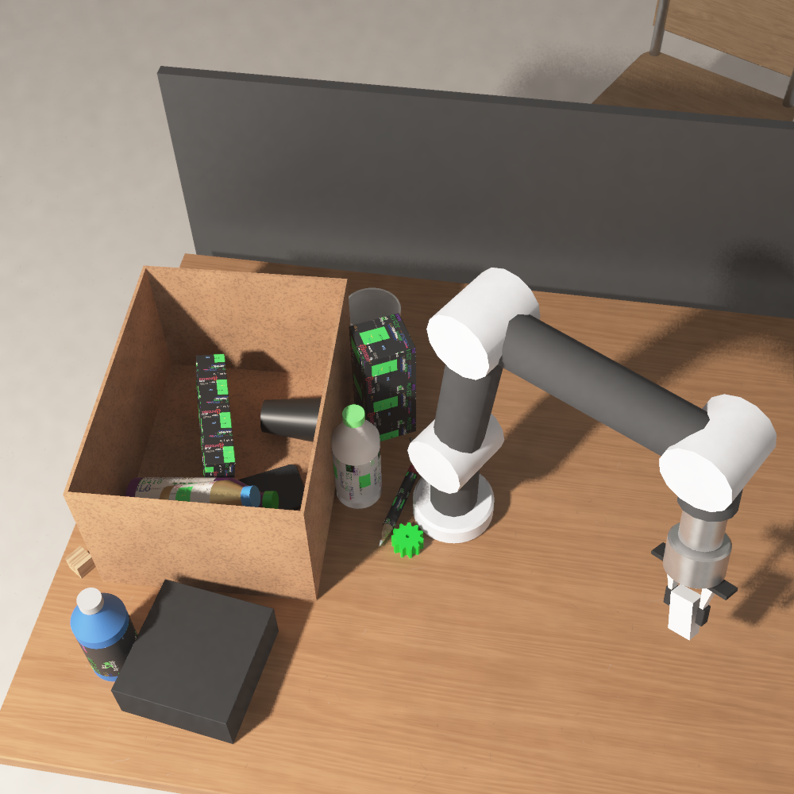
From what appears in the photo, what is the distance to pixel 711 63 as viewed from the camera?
3.652 m

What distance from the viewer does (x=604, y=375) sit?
1.181m

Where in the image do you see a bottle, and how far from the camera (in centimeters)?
(103,631), 133.1 centimeters

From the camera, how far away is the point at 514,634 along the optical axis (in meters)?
1.455

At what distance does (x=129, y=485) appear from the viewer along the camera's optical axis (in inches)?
60.19

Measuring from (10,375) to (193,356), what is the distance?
4.285 feet

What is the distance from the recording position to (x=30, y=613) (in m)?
2.415

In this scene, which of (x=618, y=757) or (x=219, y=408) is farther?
(x=219, y=408)

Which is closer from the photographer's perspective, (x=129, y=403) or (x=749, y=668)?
(x=749, y=668)

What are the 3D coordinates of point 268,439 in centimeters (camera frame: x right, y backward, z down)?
(-19.5, -165.8, 6.5)

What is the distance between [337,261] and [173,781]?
3.188 feet

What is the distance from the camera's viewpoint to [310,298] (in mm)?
1598

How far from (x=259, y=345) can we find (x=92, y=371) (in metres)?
1.292

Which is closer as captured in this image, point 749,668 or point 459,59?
point 749,668

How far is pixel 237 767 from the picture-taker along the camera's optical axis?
134.9 cm

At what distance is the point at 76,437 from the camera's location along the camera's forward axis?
2714 millimetres

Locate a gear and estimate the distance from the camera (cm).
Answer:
(407,540), 152.2 cm

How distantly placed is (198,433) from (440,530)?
41.4 cm

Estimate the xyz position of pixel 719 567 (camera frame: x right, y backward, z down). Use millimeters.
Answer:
(368, -1243, 194)
